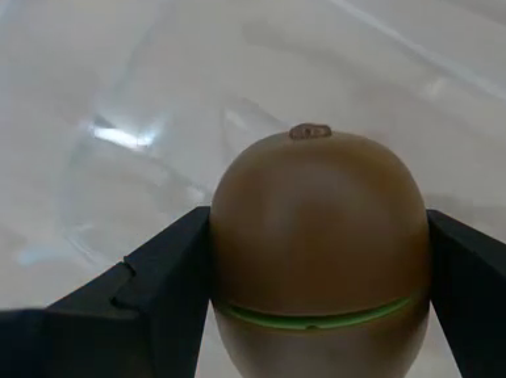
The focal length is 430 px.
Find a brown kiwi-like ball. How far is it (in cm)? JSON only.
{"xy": [320, 239], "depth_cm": 8.2}
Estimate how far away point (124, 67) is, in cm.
14.5
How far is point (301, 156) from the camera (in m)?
0.090
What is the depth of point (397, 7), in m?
0.134
